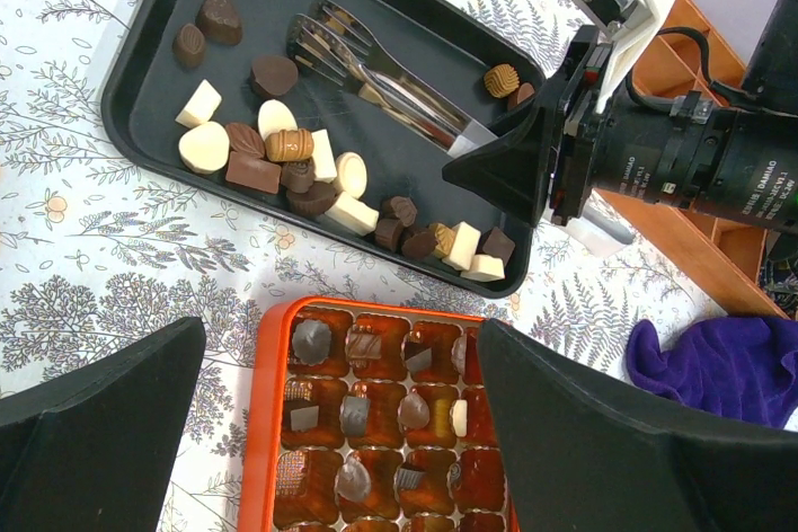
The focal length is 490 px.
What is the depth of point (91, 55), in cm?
31.1
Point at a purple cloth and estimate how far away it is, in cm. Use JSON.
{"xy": [738, 371], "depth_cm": 51.5}
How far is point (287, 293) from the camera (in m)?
0.345
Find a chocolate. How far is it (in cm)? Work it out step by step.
Position in the image: (274, 72)
Endpoints: (250, 77), (298, 77)
Size in the image = 298 - 250 = 48 px
True size ~ 3.5 cm
Distance = focal length * true size / size in the image = 490 * 3.5 / 48 = 35.7 cm
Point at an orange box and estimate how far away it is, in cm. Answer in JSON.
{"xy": [271, 374], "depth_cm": 28.7}
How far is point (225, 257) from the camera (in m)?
0.329
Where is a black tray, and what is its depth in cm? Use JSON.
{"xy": [450, 52], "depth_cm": 44.3}
